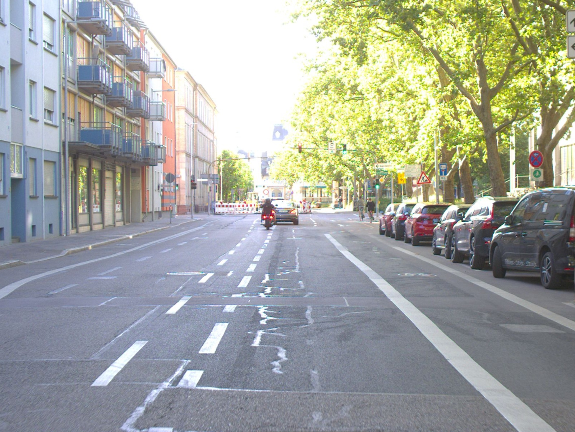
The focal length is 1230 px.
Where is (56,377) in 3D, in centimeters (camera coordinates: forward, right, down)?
(1021, -191, 132)

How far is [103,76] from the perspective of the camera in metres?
54.2

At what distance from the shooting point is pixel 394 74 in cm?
7120

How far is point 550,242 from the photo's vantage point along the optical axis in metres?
21.9

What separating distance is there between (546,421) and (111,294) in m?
11.2

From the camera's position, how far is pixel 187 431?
7.90 m

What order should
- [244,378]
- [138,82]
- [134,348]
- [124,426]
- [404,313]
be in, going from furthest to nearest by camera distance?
1. [138,82]
2. [404,313]
3. [134,348]
4. [244,378]
5. [124,426]

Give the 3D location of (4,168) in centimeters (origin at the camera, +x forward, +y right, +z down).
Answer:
(3853, -882, -146)

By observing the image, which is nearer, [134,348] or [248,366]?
[248,366]

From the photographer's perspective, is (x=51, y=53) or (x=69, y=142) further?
(x=69, y=142)

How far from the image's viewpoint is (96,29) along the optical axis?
185ft

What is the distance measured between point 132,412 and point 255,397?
1.06m

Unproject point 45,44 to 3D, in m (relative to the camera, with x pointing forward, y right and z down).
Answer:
(44.58, -8.75, -6.13)

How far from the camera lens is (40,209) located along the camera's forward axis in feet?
144

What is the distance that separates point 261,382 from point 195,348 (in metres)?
2.32

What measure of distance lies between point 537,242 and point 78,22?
31.6 meters

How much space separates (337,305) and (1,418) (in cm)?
878

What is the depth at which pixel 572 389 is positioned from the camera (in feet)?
32.0

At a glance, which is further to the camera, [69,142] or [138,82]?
[138,82]

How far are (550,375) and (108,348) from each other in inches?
169

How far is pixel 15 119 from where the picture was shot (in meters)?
39.9

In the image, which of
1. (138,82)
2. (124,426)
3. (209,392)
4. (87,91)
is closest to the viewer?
(124,426)

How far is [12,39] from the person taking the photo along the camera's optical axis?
3960 centimetres
